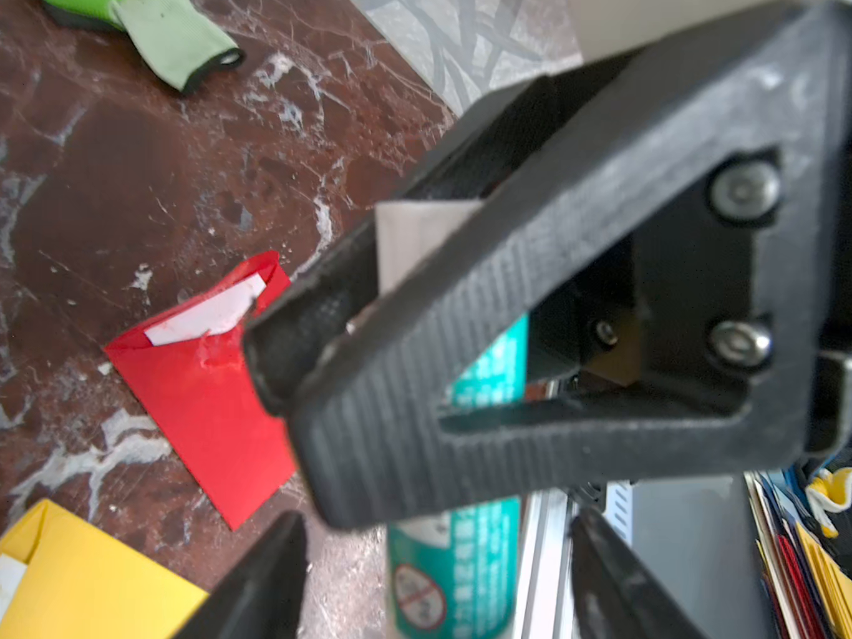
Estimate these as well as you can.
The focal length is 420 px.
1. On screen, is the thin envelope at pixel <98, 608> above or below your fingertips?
below
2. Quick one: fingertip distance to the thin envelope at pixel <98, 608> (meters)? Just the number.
0.180
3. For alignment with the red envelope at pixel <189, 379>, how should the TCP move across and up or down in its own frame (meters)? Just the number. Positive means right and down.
-0.136, 0.055
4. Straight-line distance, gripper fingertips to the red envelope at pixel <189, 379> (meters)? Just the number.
0.191
